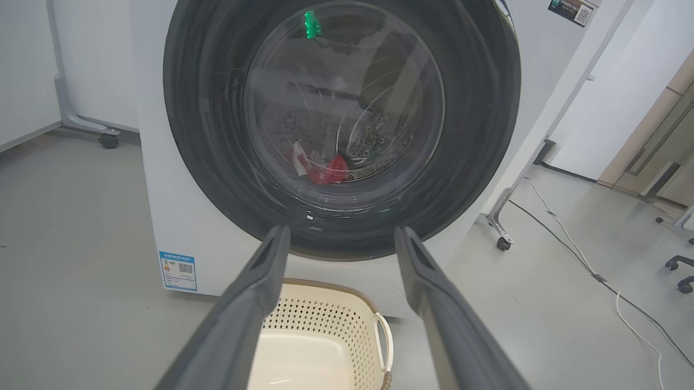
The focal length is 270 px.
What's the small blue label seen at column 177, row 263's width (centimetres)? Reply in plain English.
The small blue label seen at column 177, row 263 is approximately 6.9 centimetres in width.
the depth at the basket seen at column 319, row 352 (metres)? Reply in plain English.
From where the picture was taken, the basket seen at column 319, row 352 is about 0.556 metres away.
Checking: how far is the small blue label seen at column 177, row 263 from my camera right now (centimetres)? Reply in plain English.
The small blue label seen at column 177, row 263 has a depth from the camera of 51.0 centimetres.
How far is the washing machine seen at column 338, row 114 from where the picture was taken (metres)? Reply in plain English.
In camera coordinates, the washing machine seen at column 338, row 114 has a depth of 0.451 metres.
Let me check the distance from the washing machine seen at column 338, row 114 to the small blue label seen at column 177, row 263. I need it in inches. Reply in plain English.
A straight line from the washing machine seen at column 338, row 114 to the small blue label seen at column 177, row 263 would be 16.5 inches long.
